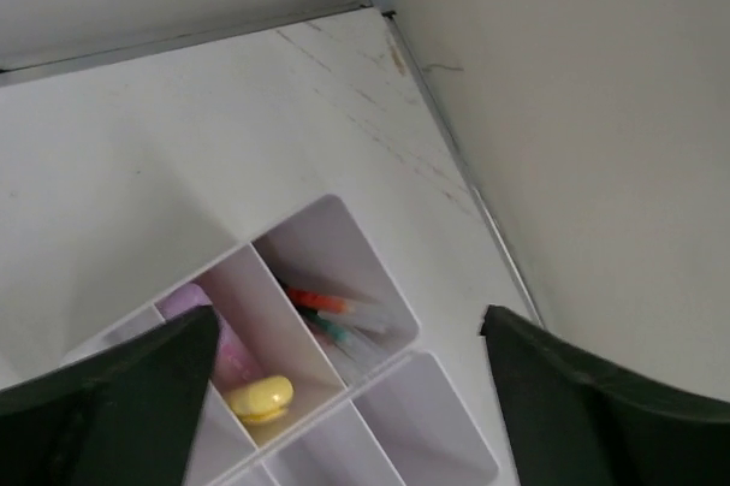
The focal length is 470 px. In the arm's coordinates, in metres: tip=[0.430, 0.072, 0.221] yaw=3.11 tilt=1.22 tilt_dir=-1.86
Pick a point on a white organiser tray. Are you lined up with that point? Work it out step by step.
White organiser tray: at (374, 456)
Spot straight below the gripper: (185, 351)
Error right in the picture ≈ 0.085 m
Error up in the picture ≈ -0.062 m
Picture right, in the arm's axes = (cos(yaw), sin(yaw)) = (cos(3.11), sin(3.11)) = (-1.000, 0.032)
Picture up, in the arm's axes = (-sin(yaw), cos(yaw)) = (-0.032, -1.000)
Move = error right × picture right + error up × picture up = 0.085 × (-1.000, 0.032) + (-0.062) × (-0.032, -1.000) = (-0.083, 0.065) m
Target = tip + move = (0.430, 0.072) + (-0.083, 0.065) = (0.347, 0.137) m
Length of the move = √((-0.083)² + 0.065²) = 0.105 m
Lined up (within 0.02 m)? 0.105 ≥ 0.02, so no
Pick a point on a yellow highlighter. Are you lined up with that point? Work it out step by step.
Yellow highlighter: at (260, 402)
Spot straight below the gripper: (185, 351)
Error right in the picture ≈ 0.011 m
Error up in the picture ≈ -0.031 m
Picture right, in the arm's axes = (cos(yaw), sin(yaw)) = (cos(3.11), sin(3.11)) = (-1.000, 0.032)
Picture up, in the arm's axes = (-sin(yaw), cos(yaw)) = (-0.032, -1.000)
Move = error right × picture right + error up × picture up = 0.011 × (-1.000, 0.032) + (-0.031) × (-0.032, -1.000) = (-0.010, 0.031) m
Target = tip + move = (0.430, 0.072) + (-0.010, 0.031) = (0.420, 0.103) m
Length of the move = √((-0.010)² + 0.031²) = 0.033 m
Lined up (within 0.02 m)? 0.033 ≥ 0.02, so no
